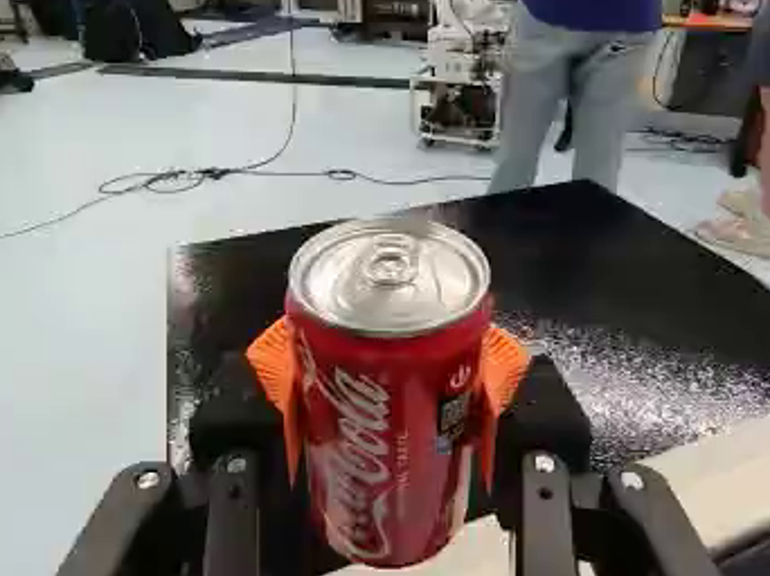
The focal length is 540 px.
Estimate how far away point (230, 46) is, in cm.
562.0
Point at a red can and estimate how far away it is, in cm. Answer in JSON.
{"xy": [368, 455], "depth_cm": 15.2}
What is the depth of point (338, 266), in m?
0.149
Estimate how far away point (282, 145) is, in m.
3.067
